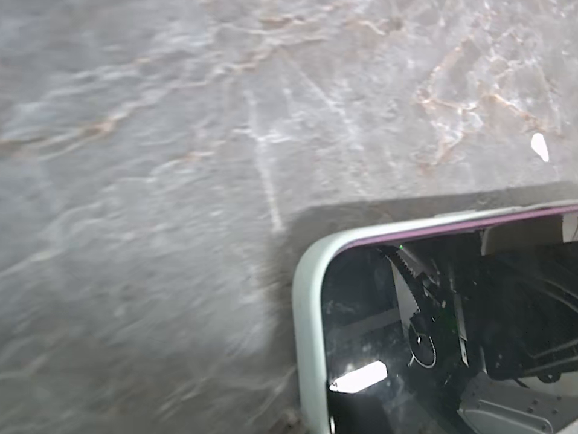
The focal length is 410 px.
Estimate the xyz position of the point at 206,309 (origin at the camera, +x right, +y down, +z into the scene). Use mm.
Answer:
(-17, 19, 93)

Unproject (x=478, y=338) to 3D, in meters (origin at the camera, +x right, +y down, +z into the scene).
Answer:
(0.057, 0.034, 0.113)

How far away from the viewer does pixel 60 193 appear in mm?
83

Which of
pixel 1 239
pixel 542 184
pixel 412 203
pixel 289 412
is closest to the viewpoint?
pixel 1 239

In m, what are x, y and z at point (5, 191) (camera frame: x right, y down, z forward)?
(-0.048, -0.004, 0.080)

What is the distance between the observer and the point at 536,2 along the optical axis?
15.6 cm

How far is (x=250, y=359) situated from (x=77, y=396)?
3.3 centimetres

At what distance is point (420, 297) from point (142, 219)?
70 mm

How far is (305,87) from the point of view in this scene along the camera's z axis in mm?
106

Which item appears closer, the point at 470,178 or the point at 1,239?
the point at 1,239

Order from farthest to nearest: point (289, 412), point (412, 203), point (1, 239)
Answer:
point (412, 203) > point (289, 412) > point (1, 239)

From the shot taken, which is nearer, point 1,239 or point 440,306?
point 1,239

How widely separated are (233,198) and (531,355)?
10.5 cm

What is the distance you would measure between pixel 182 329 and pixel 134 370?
0.011m

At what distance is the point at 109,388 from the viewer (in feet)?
0.278

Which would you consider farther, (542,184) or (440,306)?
(542,184)

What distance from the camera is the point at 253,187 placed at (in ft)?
0.323

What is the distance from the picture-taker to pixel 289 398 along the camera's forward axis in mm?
100

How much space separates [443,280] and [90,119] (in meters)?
0.091

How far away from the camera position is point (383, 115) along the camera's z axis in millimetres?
117

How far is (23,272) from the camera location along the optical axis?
80 millimetres

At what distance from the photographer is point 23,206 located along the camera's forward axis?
0.265 ft
